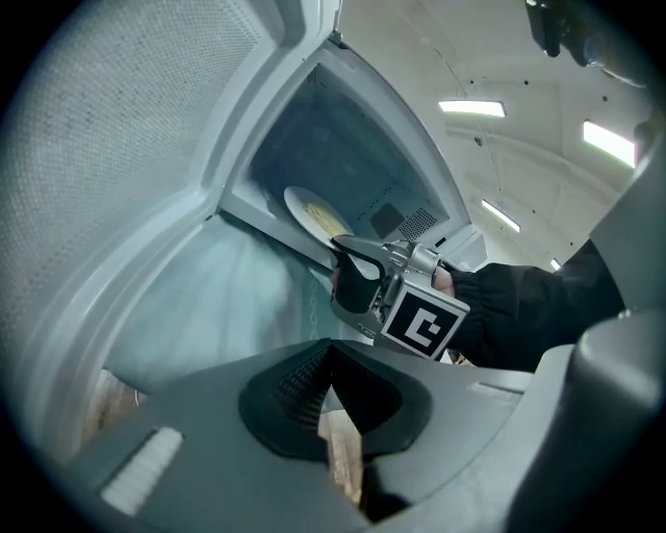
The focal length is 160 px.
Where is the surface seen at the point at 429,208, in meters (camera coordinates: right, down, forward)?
(0.177, -0.103, 0.255)

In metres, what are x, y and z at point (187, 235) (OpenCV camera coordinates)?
(-0.151, -0.030, 0.127)

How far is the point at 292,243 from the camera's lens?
9.02 inches

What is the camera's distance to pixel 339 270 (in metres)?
0.186

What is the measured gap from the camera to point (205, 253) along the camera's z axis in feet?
0.480

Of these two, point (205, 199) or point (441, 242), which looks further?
point (441, 242)

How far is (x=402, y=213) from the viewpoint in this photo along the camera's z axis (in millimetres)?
313

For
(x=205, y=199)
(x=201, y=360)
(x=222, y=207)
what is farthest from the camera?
(x=222, y=207)

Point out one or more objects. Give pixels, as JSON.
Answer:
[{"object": "plate", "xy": [299, 205]}, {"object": "open door", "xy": [125, 156]}]

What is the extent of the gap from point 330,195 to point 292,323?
331 mm

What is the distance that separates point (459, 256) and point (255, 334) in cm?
32.7

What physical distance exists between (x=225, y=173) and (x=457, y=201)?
0.311 m

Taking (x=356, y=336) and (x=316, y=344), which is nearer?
(x=316, y=344)

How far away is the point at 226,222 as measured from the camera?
188 mm

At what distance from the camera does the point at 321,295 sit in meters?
0.240

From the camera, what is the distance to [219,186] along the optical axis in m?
0.137

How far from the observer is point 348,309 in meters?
0.168

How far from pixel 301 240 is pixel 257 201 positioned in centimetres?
8.2
